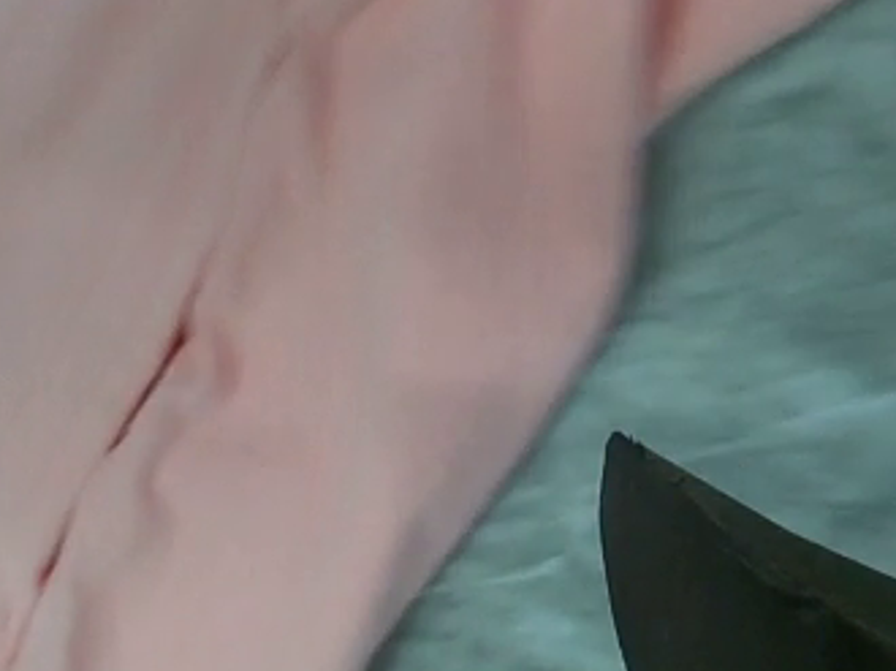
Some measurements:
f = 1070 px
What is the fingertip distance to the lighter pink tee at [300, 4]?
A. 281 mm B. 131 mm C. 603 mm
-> B
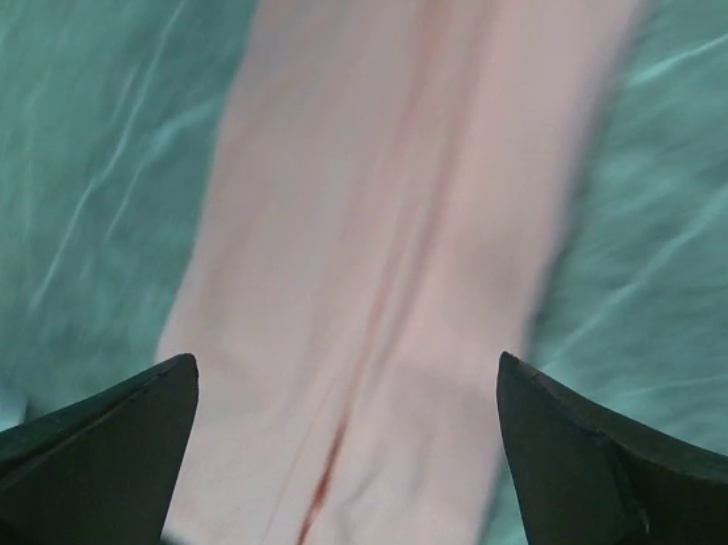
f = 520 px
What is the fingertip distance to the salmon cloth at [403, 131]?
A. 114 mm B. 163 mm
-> B
